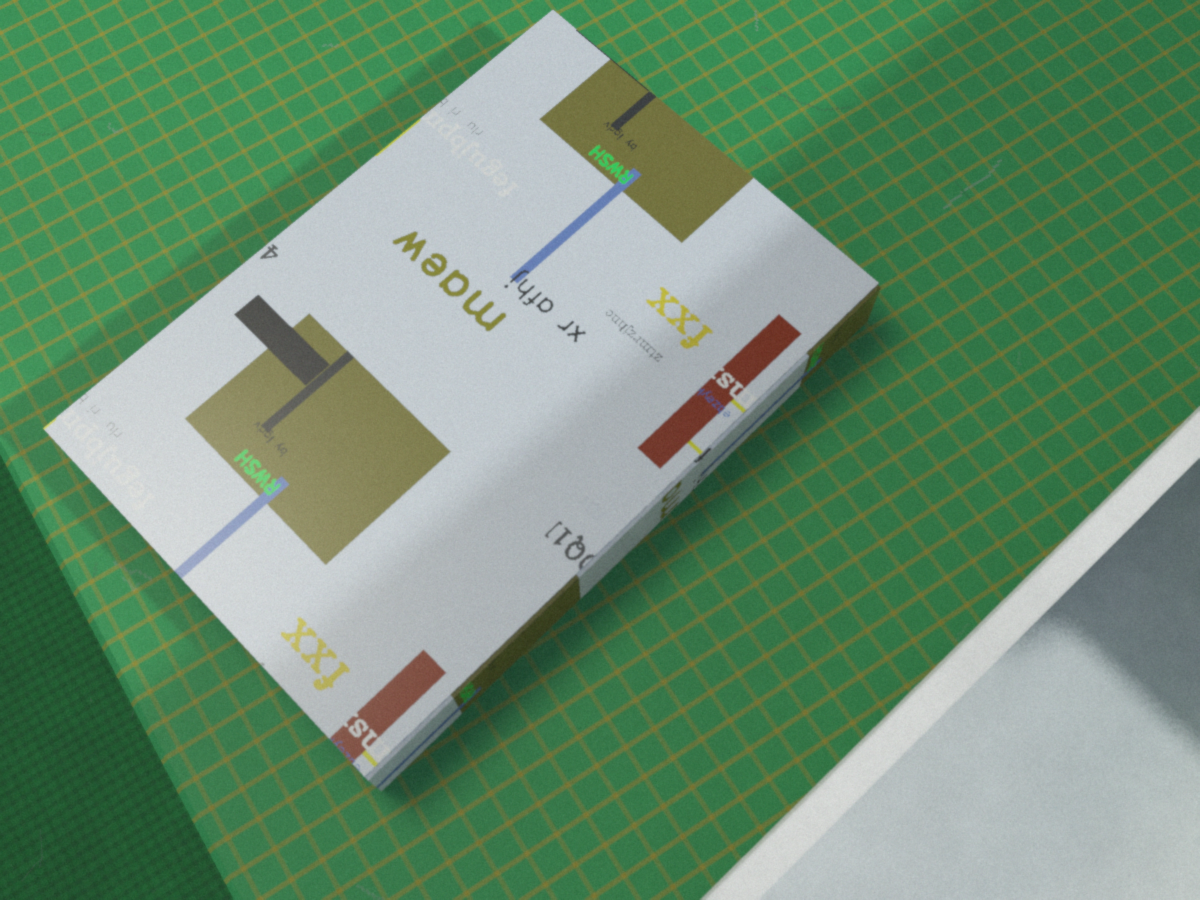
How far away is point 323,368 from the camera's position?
14.24 inches

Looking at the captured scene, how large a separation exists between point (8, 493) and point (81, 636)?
0.160 metres

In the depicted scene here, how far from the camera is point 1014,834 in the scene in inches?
13.33

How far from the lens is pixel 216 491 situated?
0.350 meters

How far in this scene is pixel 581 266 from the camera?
0.371m

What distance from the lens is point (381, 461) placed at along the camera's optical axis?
35.3 cm

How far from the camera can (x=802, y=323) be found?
0.365m

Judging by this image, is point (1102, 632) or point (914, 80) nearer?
point (1102, 632)

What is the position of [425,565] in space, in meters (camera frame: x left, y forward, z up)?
(0.042, 0.343, -0.028)

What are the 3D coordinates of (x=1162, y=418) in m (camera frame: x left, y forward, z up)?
(-0.150, 0.378, 0.008)

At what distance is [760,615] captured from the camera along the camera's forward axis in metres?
0.361

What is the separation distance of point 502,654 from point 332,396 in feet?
0.259

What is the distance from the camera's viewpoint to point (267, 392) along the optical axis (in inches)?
14.15

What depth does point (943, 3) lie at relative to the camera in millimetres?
425

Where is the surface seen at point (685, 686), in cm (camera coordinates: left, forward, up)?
(-2.1, 35.4, -5.9)

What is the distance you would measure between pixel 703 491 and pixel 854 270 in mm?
70

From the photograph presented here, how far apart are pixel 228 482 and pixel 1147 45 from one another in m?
0.292

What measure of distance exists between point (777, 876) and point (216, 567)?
175 millimetres

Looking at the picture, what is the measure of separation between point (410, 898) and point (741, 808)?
0.082m

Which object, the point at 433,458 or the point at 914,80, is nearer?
the point at 433,458

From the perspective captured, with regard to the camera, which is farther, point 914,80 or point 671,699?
point 914,80
